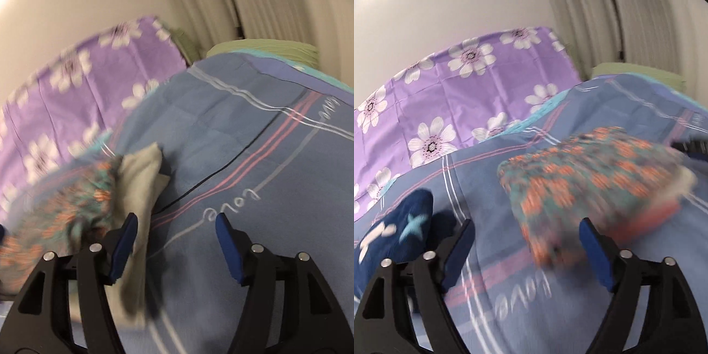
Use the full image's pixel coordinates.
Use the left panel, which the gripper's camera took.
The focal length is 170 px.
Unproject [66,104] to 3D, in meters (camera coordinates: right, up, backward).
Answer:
(-0.516, 0.336, -0.597)

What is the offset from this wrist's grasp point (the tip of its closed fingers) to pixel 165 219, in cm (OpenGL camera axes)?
(-1.2, -1.3, -4.5)

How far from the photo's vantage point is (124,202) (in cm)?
17.6

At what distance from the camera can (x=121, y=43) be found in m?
0.60

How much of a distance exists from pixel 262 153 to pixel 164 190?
0.13m

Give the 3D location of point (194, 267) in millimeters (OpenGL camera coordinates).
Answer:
(14, -71, -117)

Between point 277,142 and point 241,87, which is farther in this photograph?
point 241,87

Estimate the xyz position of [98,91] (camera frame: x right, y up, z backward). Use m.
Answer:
(-0.358, 0.386, -0.628)

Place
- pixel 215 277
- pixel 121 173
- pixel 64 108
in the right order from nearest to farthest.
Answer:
pixel 215 277
pixel 121 173
pixel 64 108

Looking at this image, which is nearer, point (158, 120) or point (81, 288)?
point (81, 288)

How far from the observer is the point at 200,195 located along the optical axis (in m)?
0.18

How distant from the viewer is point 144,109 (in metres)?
0.38

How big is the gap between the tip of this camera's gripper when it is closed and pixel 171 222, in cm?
4.1

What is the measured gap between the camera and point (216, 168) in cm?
21.2

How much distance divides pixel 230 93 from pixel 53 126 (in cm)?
75.7

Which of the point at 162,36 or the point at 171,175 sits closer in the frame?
the point at 171,175

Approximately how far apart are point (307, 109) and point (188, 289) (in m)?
0.29

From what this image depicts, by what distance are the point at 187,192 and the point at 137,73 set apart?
0.70 metres

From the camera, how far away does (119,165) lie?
23.2 centimetres

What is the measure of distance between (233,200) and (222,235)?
72 millimetres

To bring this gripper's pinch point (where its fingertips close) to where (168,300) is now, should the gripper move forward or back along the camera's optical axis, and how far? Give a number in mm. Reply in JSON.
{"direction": "back", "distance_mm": 31}

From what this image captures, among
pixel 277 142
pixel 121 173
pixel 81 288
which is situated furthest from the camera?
pixel 121 173

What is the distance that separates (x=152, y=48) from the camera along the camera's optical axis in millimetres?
637

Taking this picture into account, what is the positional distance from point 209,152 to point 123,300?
21.0 centimetres

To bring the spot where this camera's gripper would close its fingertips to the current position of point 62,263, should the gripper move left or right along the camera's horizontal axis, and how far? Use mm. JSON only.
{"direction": "left", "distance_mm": 58}

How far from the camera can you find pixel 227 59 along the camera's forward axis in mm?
334

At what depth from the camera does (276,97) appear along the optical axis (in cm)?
23.7
